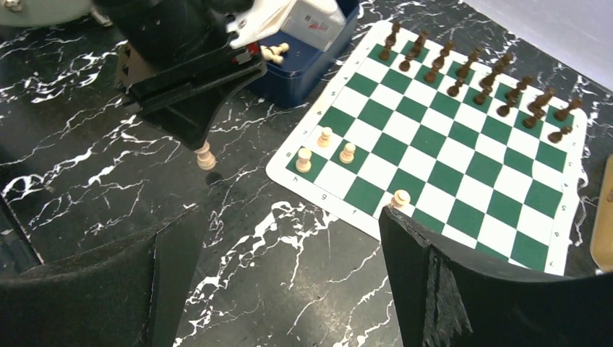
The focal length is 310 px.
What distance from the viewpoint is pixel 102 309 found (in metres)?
0.07

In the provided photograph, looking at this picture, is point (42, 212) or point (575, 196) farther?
point (575, 196)

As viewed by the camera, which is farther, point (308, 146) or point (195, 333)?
point (308, 146)

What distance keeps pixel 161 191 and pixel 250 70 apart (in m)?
0.19

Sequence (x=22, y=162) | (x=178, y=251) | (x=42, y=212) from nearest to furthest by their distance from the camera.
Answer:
(x=178, y=251) → (x=42, y=212) → (x=22, y=162)

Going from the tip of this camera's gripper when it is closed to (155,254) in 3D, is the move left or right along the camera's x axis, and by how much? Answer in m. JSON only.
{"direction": "left", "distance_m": 0.041}

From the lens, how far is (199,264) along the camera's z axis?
0.30 metres

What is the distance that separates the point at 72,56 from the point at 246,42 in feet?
1.16

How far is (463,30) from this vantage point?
1.668 ft

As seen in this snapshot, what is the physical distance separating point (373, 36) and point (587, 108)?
1.077ft

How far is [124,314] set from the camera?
0.08 meters

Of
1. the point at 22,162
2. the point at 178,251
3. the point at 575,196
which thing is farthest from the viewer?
the point at 575,196

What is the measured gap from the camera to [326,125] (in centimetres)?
39.1

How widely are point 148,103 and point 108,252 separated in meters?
0.15

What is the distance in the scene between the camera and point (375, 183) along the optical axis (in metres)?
0.36

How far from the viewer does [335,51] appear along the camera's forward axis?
16.55 inches

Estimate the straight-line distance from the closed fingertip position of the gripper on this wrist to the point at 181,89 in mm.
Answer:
124

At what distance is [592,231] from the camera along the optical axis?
0.36m

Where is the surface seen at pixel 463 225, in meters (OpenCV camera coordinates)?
(0.173, 0.054, 0.345)

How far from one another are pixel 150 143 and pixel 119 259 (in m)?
0.31

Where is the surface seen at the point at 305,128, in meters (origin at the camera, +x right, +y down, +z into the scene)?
(-0.002, -0.059, 0.386)

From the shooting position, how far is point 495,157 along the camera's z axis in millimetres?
391

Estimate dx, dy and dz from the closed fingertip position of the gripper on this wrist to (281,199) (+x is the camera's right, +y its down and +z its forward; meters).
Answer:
(-0.020, 0.007, 0.192)

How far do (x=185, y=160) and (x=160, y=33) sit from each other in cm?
19.1

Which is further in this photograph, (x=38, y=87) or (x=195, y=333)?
(x=38, y=87)

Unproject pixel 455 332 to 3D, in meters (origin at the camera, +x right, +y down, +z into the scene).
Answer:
(0.036, 0.038, 0.076)

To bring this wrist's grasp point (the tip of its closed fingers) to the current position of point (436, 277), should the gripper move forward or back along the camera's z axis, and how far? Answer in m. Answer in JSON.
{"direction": "back", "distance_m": 0.063}
